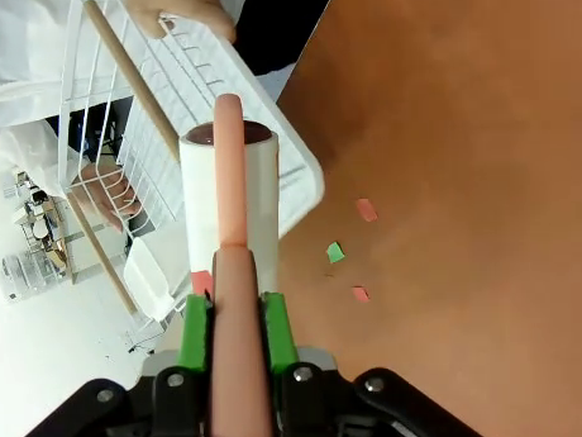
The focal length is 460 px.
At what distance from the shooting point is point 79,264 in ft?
14.737

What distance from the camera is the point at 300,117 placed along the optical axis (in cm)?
57.8

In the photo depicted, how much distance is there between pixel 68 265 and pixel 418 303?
177.79 inches

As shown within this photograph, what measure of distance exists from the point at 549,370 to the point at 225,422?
0.403m

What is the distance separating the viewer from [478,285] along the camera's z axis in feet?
1.407

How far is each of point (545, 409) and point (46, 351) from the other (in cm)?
461.9

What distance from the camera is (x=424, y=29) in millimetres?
378

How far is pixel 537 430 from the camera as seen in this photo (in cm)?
40.7

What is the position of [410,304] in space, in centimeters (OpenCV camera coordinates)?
(14.2, 10.1, 52.3)

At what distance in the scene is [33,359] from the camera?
387.6cm

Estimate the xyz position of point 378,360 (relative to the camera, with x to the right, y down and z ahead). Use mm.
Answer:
(125, 197, 610)

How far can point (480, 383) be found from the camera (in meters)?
0.462

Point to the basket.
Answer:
(127, 100)

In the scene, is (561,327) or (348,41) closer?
(561,327)

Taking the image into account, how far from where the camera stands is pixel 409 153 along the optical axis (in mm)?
451

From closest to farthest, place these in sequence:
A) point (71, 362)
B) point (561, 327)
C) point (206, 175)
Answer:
point (206, 175) < point (561, 327) < point (71, 362)

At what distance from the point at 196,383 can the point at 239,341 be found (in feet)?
0.064

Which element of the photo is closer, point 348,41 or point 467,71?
point 467,71
